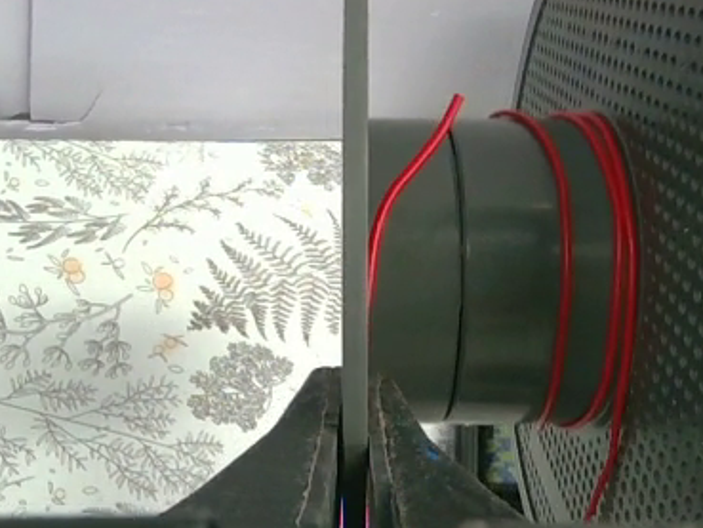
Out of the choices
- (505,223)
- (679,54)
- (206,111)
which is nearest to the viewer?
(679,54)

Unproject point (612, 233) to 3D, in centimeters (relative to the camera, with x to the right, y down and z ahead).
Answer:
(6.1, -0.7, 17.5)

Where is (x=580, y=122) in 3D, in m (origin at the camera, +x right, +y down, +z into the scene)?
(0.059, -0.036, 0.194)

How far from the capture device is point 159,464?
45.1cm

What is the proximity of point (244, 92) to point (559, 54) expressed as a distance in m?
0.350

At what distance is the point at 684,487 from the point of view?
14.0cm

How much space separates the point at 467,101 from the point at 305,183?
157 mm

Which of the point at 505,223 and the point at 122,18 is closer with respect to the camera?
the point at 505,223

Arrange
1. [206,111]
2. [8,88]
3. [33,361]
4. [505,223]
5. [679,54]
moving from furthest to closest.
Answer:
[206,111], [8,88], [33,361], [505,223], [679,54]

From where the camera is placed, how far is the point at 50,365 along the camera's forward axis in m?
0.451

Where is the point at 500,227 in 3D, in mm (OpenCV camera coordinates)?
(37, -9, 188)

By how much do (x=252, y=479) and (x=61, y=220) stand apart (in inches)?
17.41

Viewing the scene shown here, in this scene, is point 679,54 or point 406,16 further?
point 406,16

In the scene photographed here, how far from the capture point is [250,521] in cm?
7.6

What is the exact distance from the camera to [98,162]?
51.7 centimetres

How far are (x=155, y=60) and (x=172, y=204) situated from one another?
97 millimetres

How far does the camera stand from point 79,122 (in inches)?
20.39

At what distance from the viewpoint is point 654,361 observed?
156 mm

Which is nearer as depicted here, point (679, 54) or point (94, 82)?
point (679, 54)

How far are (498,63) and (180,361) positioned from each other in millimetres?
330

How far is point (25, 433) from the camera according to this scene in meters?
0.431

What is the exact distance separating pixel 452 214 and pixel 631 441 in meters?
0.070

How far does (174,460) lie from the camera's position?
0.455 metres
